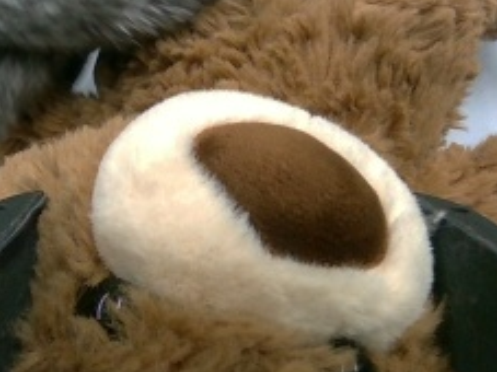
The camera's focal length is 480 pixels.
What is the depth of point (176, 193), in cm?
7.6
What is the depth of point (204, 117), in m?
0.09
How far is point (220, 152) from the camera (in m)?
0.08
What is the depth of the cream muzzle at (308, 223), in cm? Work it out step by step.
True size: about 5.7 cm
Edges: (98, 170), (429, 254)
Apparent size = sqrt((429 - 98)^2 + (254 - 170)^2) = 341 px
Distance from the camera = focal length * true size / apparent size = 480 * 5.7 / 341 = 8.0 cm
